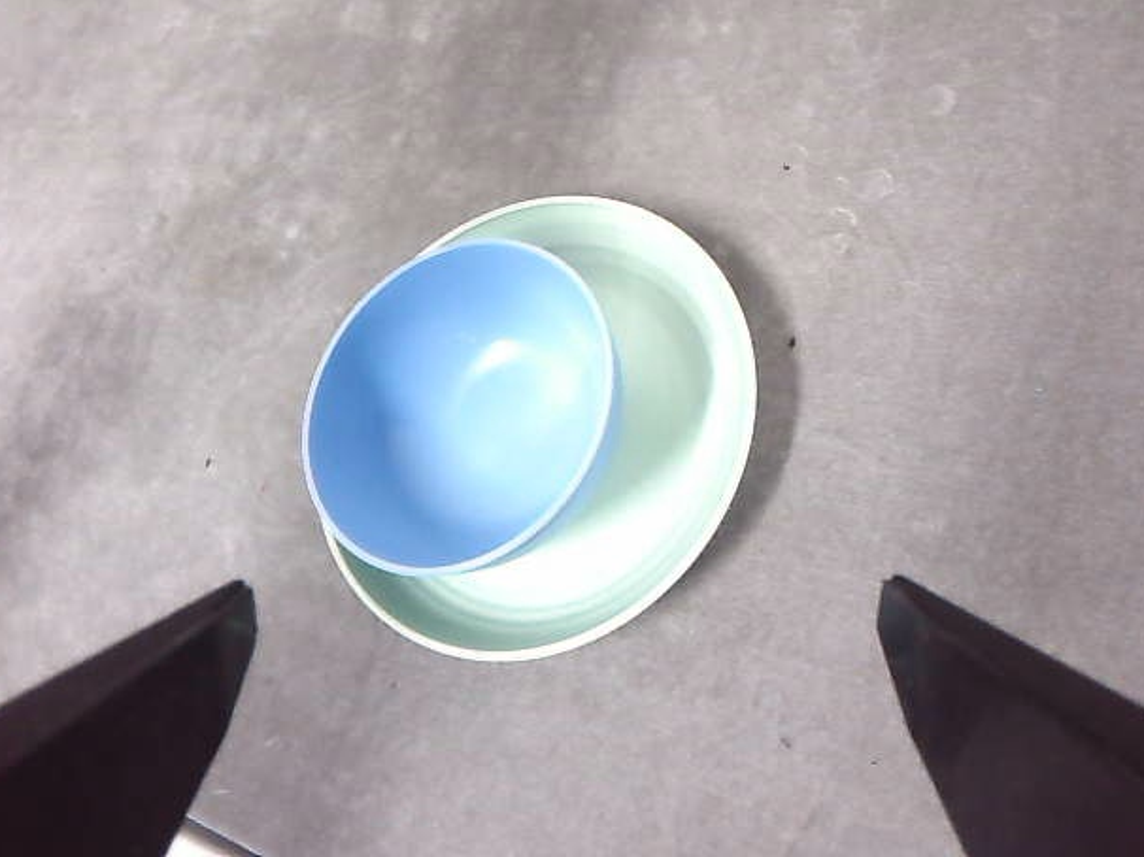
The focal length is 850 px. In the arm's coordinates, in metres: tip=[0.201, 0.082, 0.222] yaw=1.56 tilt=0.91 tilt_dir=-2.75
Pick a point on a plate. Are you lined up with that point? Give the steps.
Plate: pixel (674, 406)
Where the gripper would land if it went straight down: (832, 727)
Error right in the image ≈ -0.046 m
Error up in the image ≈ 0.125 m
Image right, in the arm's axes = (cos(yaw), sin(yaw)) = (cos(1.56), sin(1.56)) = (0.011, 1.000)
Image up, in the arm's axes = (-sin(yaw), cos(yaw)) = (-1.000, 0.011)
Move = error right × image right + error up × image up = -0.046 × (0.011, 1.000) + 0.125 × (-1.000, 0.011) = (-0.126, -0.045) m
Target = tip + move = (0.201, 0.082) + (-0.126, -0.045) = (0.075, 0.037) m
Distance to move = √((-0.126)² + (-0.045)²) = 0.134 m
Lined up (within 0.02 m)? 0.134 ≥ 0.02, so no
